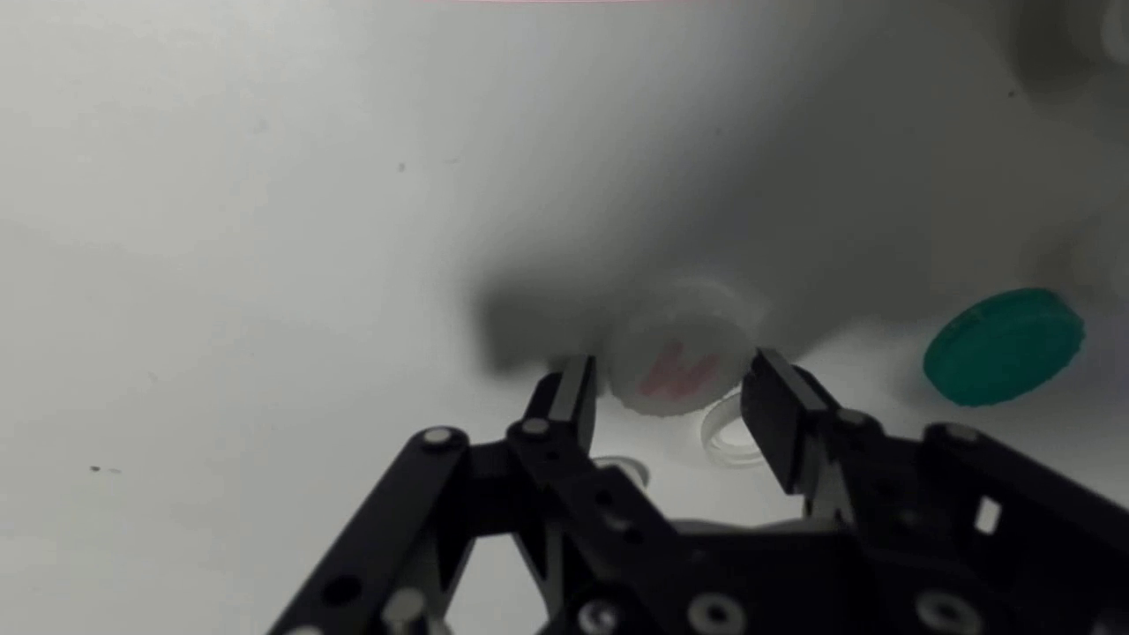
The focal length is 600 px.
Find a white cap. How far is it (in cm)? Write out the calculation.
Location: (680, 347)
Endpoints: (605, 365), (748, 329)
Apparent span = sqrt((748 - 605)**2 + (365 - 329)**2) = 147 px
Actual span ~ 3.8 cm
Depth = focal length * actual span / apparent span = 600 * 3.8 / 147 = 15.5 cm
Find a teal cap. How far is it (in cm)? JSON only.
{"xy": [1009, 342], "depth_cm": 16.7}
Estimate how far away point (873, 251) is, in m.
0.149
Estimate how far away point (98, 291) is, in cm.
12.7
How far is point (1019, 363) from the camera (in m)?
0.173
